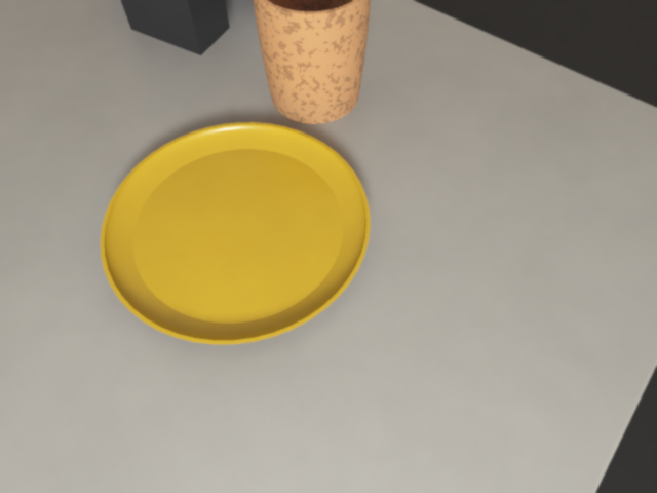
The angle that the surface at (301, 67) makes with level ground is 88°.
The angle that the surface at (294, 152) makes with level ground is 21°.
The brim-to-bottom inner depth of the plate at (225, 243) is 0.008 m.
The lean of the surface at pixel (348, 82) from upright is 4°.
